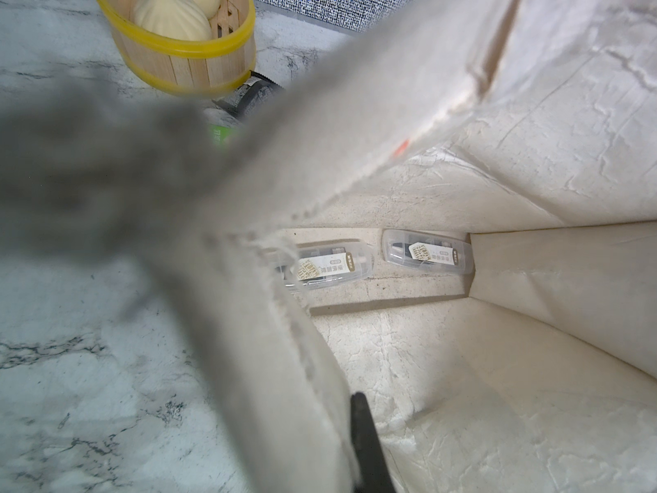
Relative to the camera, is the surface at (108, 397) nearer than the surface at (635, 113)?
Answer: no
Is the surface at (238, 84) more in the foreground than the surface at (359, 476)?
Answer: no
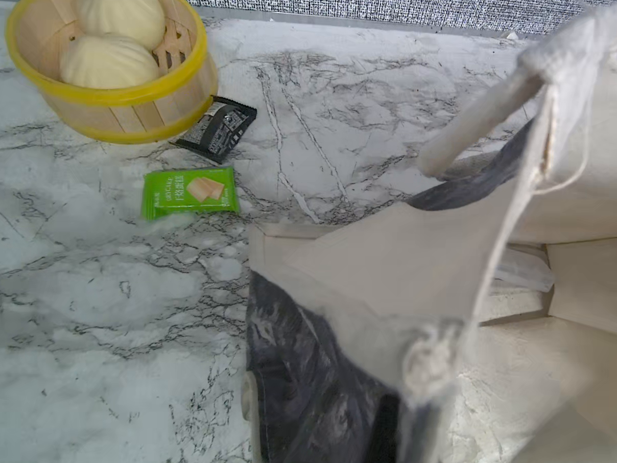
Relative to the camera, is the surface at (512, 381) nearer than the surface at (7, 251)?
Answer: yes
Is the surface at (481, 15) more in the foreground than the surface at (241, 354)?
Answer: no
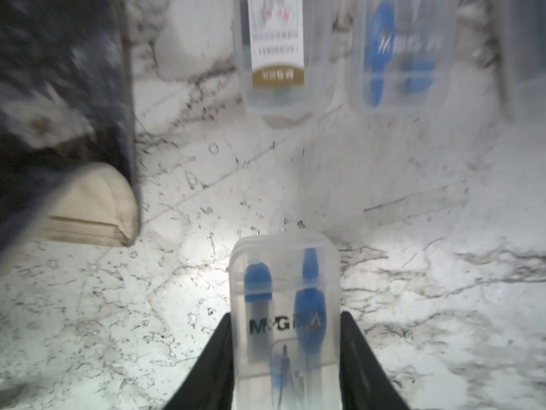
Relative to the camera, is the surface at (252, 54) nearer than the surface at (70, 115)?
Answer: yes
Is the surface at (386, 248) more in the foreground than the surface at (43, 376)?
Answer: yes
